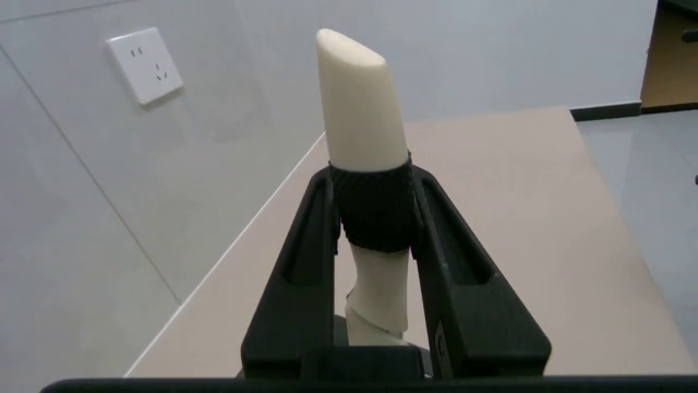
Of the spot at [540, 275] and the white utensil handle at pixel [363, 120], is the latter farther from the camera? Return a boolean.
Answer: False
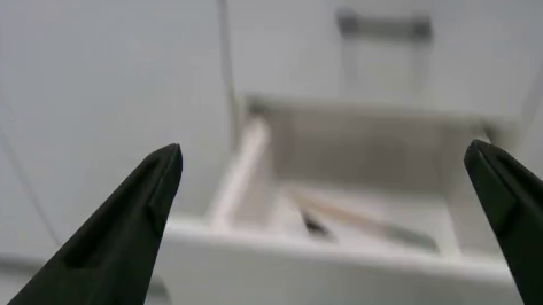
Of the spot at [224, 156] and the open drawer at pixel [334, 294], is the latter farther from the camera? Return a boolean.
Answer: False
